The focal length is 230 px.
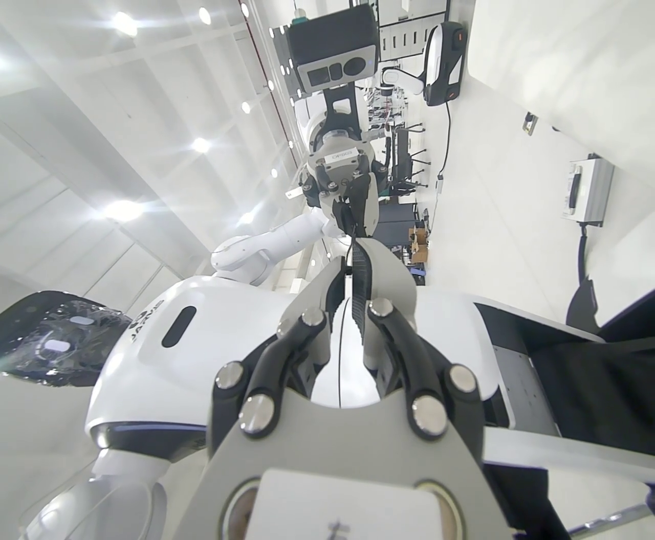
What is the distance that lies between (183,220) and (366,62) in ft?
18.405

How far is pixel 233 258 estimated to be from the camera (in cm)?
55.9

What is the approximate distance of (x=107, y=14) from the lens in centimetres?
339.6

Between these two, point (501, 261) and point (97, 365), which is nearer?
point (97, 365)

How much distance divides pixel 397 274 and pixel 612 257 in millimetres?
709

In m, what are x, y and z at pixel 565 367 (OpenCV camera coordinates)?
(0.443, 0.234, 0.463)

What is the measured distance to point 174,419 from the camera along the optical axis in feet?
1.014

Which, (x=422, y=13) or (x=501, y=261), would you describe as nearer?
(x=501, y=261)

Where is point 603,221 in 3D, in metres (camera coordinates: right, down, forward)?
(0.964, -0.117, 0.859)

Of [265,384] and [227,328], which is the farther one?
[227,328]

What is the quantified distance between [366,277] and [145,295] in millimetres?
5728

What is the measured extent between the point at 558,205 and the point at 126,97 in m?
5.745

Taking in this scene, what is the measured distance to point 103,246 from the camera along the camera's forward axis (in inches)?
145.88

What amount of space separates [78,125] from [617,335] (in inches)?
223.51

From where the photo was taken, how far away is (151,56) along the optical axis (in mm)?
3956

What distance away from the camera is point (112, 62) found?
349.4 centimetres

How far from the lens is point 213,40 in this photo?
498.8cm

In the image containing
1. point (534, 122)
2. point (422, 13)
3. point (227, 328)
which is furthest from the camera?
point (422, 13)

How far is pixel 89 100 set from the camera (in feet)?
10.815

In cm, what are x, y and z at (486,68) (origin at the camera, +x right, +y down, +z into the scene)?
(23.8, -31.3, 38.9)

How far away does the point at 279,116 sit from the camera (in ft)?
23.202

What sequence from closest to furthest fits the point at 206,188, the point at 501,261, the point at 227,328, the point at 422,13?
the point at 227,328 → the point at 501,261 → the point at 422,13 → the point at 206,188

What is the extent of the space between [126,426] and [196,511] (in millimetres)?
413
